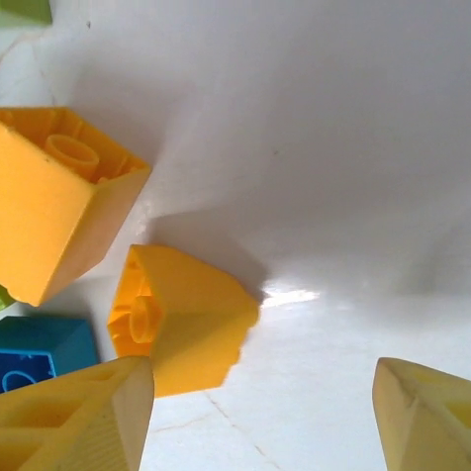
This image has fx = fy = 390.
Of the small orange brick at x=181, y=326 and the larger orange brick at x=38, y=199, how many sit further right in the photo than the larger orange brick at x=38, y=199: none or one?
=> one
Suppose a grasp at the current spot misses the blue brick at x=23, y=360. Seen from the camera, which side of the blue brick at x=23, y=360 did the empty grasp land on, right or left?
=> right
If this photo were rotated 90 degrees counterclockwise, would the blue brick at x=23, y=360 be below or above the small orange brick at x=181, y=326?
=> below
Which of right or left would make the claim 'the larger orange brick at x=38, y=199 isn't on the gripper's ___' a lie, judging by the camera view?
=> left
